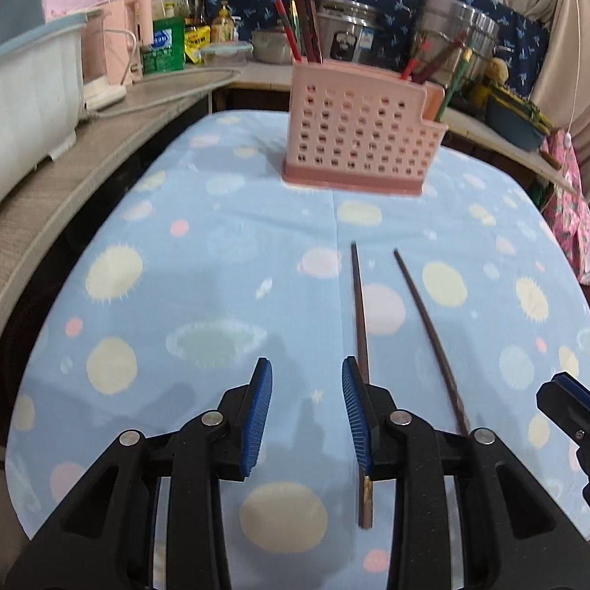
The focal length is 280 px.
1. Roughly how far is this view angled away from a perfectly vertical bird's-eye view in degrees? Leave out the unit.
34
